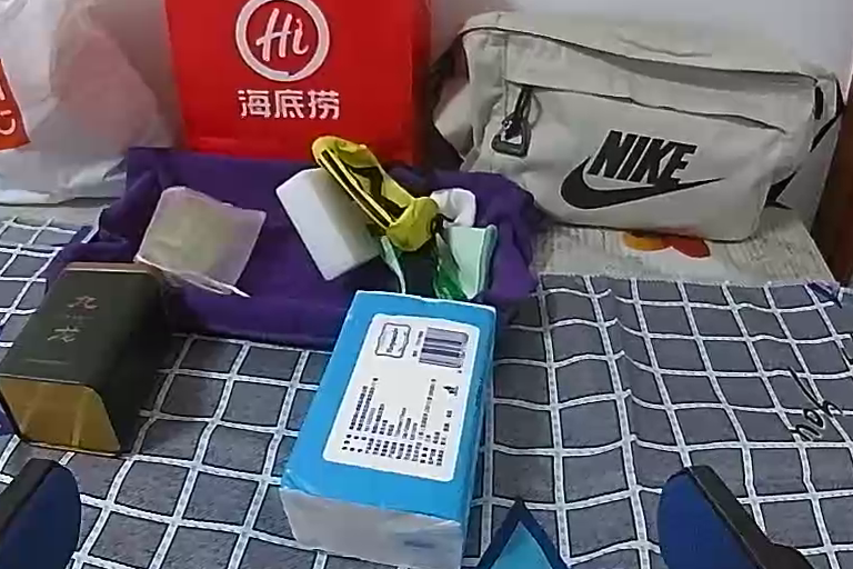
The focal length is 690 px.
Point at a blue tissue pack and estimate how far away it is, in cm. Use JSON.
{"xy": [378, 479], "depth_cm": 31.3}
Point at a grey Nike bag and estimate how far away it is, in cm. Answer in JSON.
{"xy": [619, 123], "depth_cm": 54.3}
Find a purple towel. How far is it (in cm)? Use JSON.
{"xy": [291, 303], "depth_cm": 45.1}
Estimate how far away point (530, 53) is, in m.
0.552
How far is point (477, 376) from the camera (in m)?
0.368
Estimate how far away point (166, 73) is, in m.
0.720
